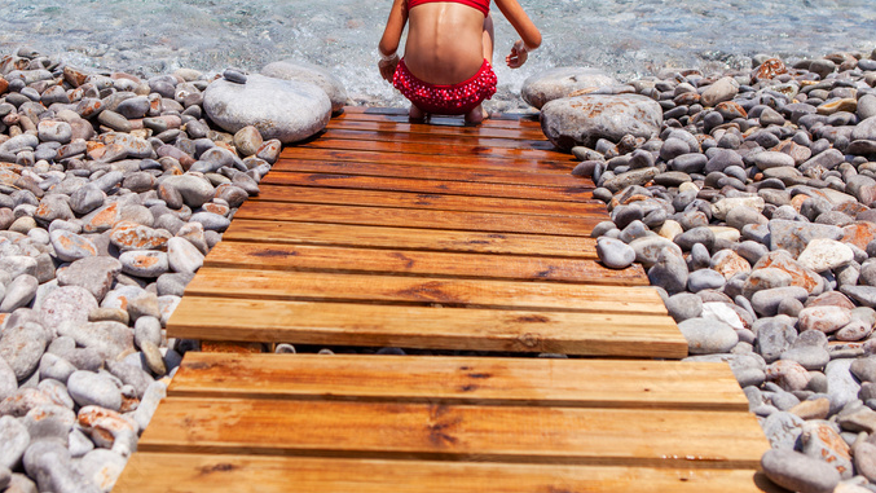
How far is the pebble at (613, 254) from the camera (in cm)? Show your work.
Opposite edges: (596, 252), (635, 252)
Real span ~ 14.7 cm
Span in the image = 635 - 596 = 39 px
Focal length ~ 830 px
Depth = focal length * real span / span in the image = 830 * 14.7 / 39 = 312.8 cm
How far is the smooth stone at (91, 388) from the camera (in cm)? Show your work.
Opposite edges: (67, 386), (121, 393)
Real span ~ 16.6 cm
Span in the image = sqrt((121 - 67)**2 + (393 - 386)**2) = 54 px
Depth = focal length * real span / span in the image = 830 * 16.6 / 54 = 255.1 cm
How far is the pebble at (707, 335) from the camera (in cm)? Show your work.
Opposite edges: (684, 337), (736, 333)
Real span ~ 17.5 cm
Span in the image = sqrt((736 - 684)**2 + (337 - 333)**2) = 52 px
Depth = focal length * real span / span in the image = 830 * 17.5 / 52 = 279.3 cm
